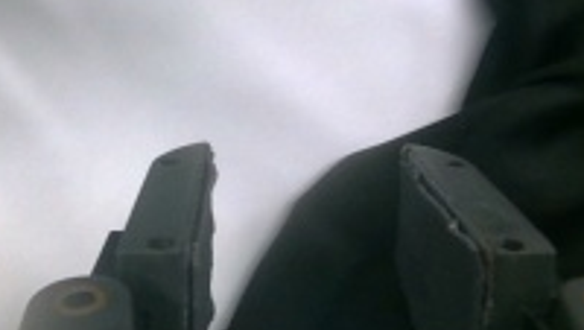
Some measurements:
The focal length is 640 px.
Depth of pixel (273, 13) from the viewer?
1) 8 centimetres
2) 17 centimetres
2
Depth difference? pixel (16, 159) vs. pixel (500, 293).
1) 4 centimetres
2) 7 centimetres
2
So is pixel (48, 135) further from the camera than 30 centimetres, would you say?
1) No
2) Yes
1
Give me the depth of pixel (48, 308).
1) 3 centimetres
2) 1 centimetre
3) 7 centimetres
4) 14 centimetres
3
